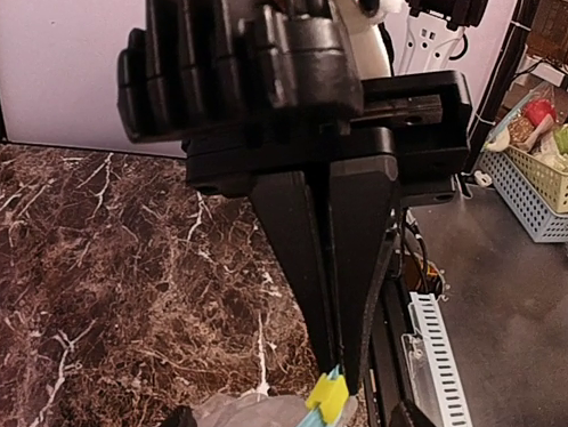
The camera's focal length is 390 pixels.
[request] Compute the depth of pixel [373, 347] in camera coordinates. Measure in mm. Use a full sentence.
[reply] In this image, the depth of pixel [373, 347] is roughly 443 mm.
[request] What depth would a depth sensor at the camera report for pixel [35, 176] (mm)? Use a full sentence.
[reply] The estimated depth of pixel [35, 176] from the camera is 584 mm.
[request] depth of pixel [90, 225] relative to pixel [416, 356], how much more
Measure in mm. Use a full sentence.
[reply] The distance from the camera to pixel [90, 225] exceeds that to pixel [416, 356] by 87 mm.
